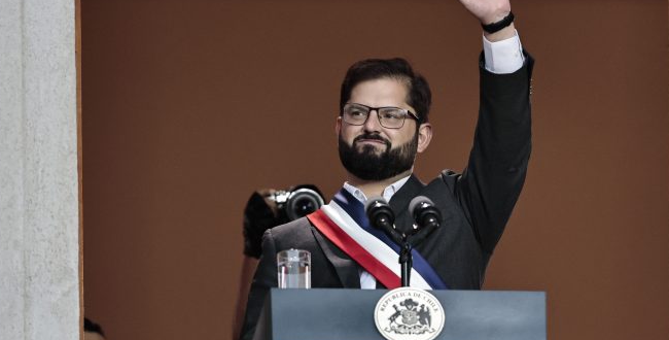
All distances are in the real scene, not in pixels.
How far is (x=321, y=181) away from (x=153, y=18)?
1.20 m

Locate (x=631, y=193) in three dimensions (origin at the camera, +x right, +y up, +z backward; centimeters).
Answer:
(154, -12, -2016)

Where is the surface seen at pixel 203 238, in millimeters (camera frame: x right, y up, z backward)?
(-672, -351, -19967)

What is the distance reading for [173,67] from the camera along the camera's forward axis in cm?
1992

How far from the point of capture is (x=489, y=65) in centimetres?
999

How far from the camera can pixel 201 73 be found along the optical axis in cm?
1994

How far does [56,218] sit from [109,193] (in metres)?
8.44

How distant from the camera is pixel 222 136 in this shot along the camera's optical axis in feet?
65.7

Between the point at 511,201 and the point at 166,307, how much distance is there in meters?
9.78

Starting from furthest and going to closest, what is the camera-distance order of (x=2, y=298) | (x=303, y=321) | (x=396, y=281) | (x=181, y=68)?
1. (x=181, y=68)
2. (x=2, y=298)
3. (x=396, y=281)
4. (x=303, y=321)

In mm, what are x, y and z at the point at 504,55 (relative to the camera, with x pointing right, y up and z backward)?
(435, 293, -9947)

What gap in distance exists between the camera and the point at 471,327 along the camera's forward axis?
809 centimetres

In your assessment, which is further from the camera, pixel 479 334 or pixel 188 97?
pixel 188 97

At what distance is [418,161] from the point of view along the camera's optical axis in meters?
19.8

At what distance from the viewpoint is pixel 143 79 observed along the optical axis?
1987 centimetres

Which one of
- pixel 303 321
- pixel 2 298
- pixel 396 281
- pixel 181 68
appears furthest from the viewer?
pixel 181 68

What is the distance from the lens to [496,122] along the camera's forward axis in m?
10.1

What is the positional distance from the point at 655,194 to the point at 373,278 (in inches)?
413

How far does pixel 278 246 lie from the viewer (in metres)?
10.3

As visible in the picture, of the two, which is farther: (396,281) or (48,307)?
(48,307)

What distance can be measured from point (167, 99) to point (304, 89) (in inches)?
27.9

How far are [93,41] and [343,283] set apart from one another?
10068mm

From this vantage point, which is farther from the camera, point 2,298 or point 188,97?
point 188,97
